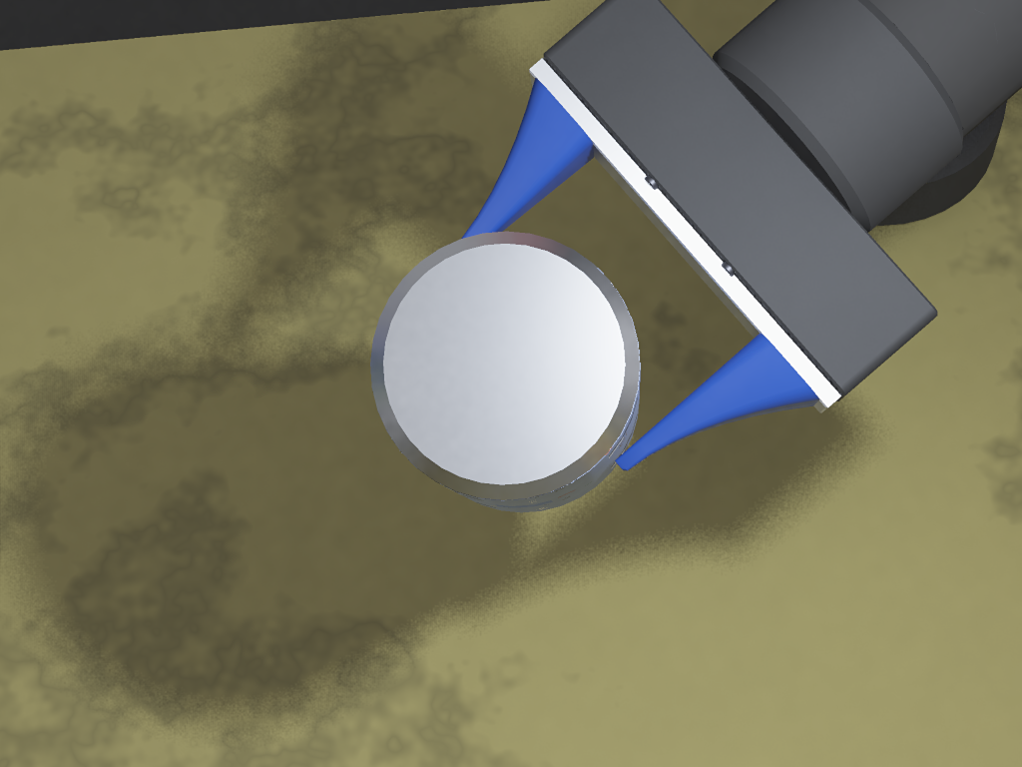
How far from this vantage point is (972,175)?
0.963 metres

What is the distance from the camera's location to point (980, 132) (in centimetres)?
95.4

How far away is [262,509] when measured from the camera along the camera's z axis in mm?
901

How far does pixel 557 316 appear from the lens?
2.017ft

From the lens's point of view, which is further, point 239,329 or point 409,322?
point 239,329

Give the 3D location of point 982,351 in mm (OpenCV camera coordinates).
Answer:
(196, -13, 938)

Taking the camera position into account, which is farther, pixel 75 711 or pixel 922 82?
pixel 75 711

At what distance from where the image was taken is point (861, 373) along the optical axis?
650 mm

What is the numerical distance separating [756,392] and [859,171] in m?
0.070

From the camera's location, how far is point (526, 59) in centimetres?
102.1

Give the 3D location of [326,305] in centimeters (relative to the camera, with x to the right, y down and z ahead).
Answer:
(-7.8, -3.3, 95.2)

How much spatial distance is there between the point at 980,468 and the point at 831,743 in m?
0.136

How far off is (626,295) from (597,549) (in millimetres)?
122

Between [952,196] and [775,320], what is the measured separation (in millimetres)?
334

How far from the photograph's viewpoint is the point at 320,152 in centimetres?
99.5

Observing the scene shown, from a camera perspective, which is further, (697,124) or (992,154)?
(992,154)

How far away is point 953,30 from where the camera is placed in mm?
640
